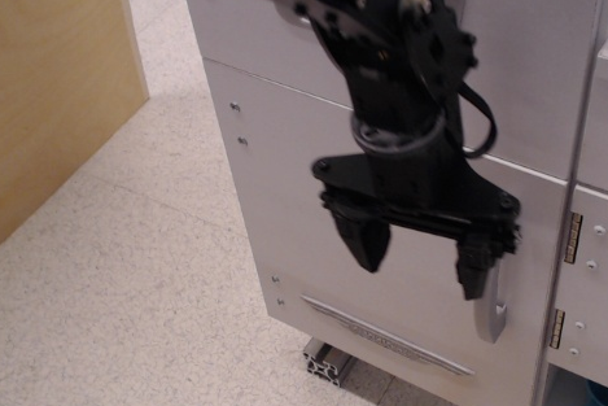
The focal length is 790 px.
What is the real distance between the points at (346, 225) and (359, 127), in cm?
7.1
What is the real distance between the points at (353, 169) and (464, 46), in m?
0.091
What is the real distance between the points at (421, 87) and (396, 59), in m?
0.015
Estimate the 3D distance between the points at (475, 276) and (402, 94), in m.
0.113
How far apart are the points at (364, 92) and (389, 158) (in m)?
0.029
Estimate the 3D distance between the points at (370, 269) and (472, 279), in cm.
6.2
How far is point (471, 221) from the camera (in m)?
0.360
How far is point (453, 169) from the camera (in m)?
0.367
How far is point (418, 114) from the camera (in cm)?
31.5
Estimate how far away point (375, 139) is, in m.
0.323
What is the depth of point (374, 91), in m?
0.307
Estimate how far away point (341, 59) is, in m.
0.315
